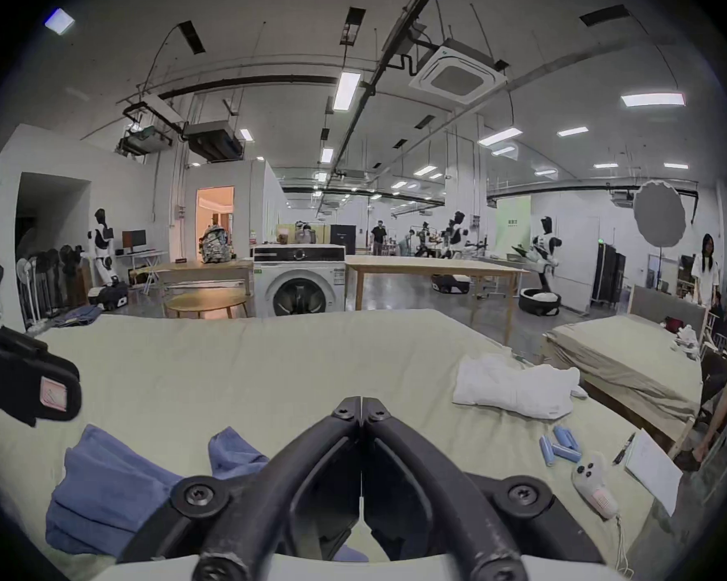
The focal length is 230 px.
Operator: what depth is the surface at (x=471, y=124) at
Give it in feet. Number only.
Robot: 18
Operator: Checking: how far is the surface at (x=353, y=204) from the surface at (x=529, y=139) (feet)? Number only.
Robot: 22
Operator: Next, the distance between the surface at (x=471, y=124) and the surface at (x=357, y=212). Give it in feet. Number only.
Robot: 16
Operator: Of the surface at (x=529, y=139) and the surface at (x=286, y=152), which is a longer way from the camera?
Robot: surface at (x=286, y=152)
Operator: Distance between the surface at (x=254, y=119) and the surface at (x=528, y=392) please
Give it in feet. Number only.
Robot: 30
Operator: Determine whether the surface at (x=254, y=119) or the surface at (x=528, y=392) is closer to the camera.
Robot: surface at (x=528, y=392)
Operator: Find the distance between the surface at (x=353, y=204) and the camera. Give it in feet. Number only.
Robot: 26
